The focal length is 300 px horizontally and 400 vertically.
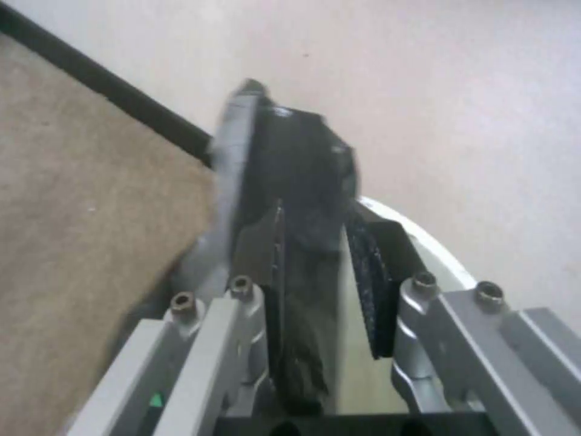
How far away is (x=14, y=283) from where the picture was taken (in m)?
0.393

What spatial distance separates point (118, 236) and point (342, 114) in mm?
377

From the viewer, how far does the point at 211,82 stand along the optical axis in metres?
0.487

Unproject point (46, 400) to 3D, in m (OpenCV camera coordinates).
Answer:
(-0.291, 0.162, 0.344)

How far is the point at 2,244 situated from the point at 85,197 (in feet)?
0.365

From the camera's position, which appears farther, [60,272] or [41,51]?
[41,51]

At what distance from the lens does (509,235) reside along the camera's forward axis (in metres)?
0.424

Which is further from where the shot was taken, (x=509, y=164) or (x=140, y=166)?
(x=140, y=166)

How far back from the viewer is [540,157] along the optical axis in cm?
35.8

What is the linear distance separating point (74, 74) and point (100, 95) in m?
0.061

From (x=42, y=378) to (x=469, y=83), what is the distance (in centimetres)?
57.8

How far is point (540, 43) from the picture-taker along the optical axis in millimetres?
301

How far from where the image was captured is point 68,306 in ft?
1.306

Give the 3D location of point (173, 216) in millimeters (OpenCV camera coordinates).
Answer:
(-206, -2, 511)

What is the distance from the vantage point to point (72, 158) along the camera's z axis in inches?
20.11

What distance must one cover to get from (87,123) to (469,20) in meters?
0.632

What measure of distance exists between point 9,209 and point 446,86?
2.071 ft

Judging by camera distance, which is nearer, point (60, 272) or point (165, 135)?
point (60, 272)

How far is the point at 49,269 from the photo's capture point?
41.4 centimetres

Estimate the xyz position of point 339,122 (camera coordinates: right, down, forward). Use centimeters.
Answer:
(7.0, -10.6, 43.7)

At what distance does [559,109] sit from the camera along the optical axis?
32.5cm
